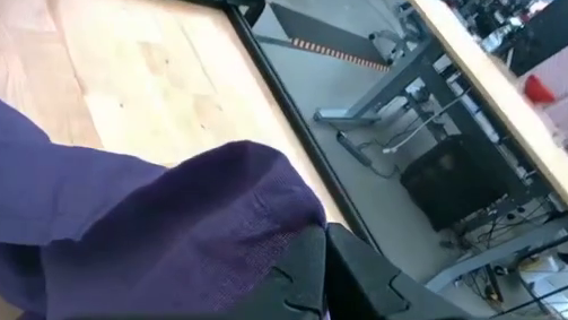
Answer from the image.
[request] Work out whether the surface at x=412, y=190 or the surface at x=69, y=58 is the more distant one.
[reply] The surface at x=412, y=190
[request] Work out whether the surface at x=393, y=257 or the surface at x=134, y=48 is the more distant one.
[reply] The surface at x=393, y=257
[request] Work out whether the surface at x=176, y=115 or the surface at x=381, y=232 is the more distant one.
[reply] The surface at x=381, y=232
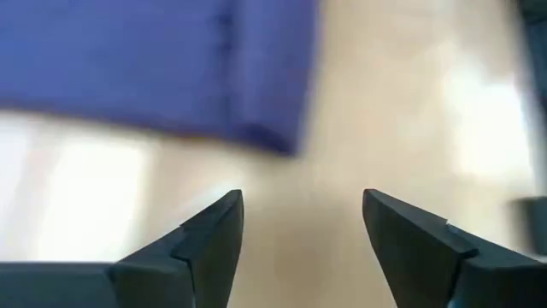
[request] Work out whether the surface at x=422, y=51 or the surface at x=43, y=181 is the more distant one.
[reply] The surface at x=422, y=51
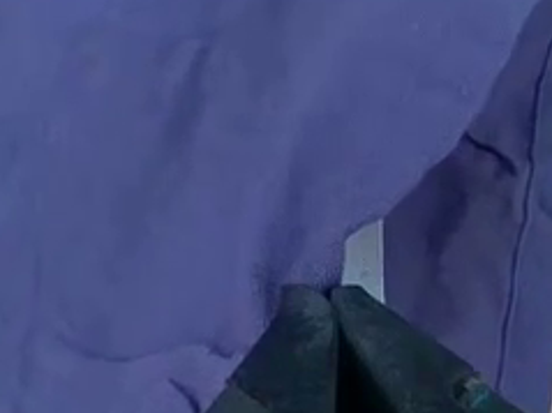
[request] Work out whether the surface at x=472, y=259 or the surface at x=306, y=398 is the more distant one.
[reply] The surface at x=472, y=259
